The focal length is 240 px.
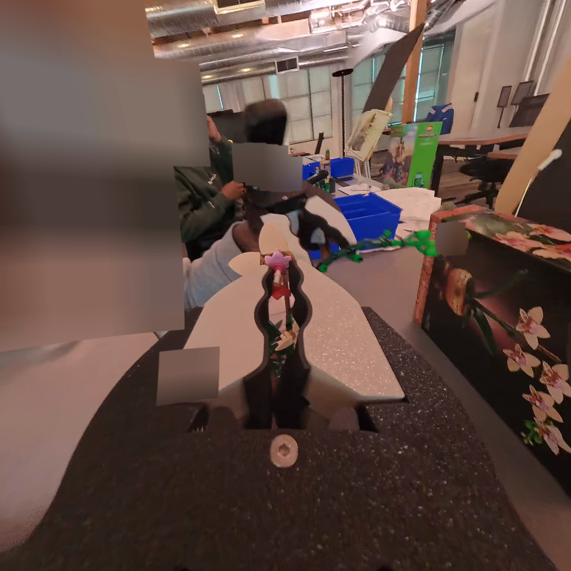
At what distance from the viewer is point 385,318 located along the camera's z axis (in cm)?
43.9

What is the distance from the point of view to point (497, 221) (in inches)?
10.81

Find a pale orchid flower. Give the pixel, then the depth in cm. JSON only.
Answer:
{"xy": [273, 241], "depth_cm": 13.4}

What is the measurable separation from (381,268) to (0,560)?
67.5 cm

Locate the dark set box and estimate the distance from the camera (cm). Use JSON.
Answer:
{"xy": [494, 309], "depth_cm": 25.5}

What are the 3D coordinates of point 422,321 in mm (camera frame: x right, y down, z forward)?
(228, 59, 398)

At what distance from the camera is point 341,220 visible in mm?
254

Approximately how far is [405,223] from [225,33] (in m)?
6.478

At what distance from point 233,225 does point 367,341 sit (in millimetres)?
308

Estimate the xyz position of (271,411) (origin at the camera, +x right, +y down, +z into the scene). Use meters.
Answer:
(-0.018, 0.161, 0.307)

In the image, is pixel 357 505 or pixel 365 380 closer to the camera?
pixel 357 505

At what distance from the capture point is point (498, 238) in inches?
9.54

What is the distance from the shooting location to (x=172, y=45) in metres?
4.517

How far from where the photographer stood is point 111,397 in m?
0.062

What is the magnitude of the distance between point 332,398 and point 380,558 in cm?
3.2

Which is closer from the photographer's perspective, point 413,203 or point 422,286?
point 422,286

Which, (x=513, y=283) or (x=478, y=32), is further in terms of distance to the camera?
(x=478, y=32)

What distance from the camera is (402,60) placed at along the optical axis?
0.925 metres

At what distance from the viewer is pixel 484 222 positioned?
10.98 inches
